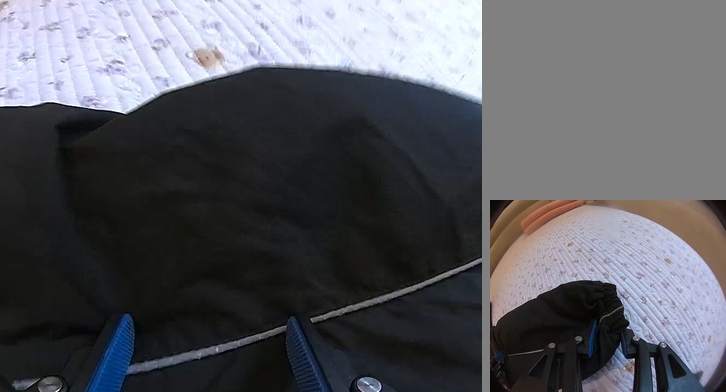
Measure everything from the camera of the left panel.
Determine the distance from the large black jacket seen at (219, 207) to the surface at (444, 124). Reply in plain English. -> Roughly 15.7 centimeters in a straight line.
For the surface at (285, 105) and the surface at (421, 311), whose distance to the camera is larger? Reply in plain English. -> My answer is the surface at (285, 105).
I'd like to know how much farther the surface at (227, 53) is than the surface at (19, 288) from where the camera is. Reply in plain English. -> It's 12.5 centimeters farther away.
Which is the closer of the two, the surface at (444, 124) or the large black jacket seen at (219, 207)? Reply in plain English. -> The large black jacket seen at (219, 207), it seems.
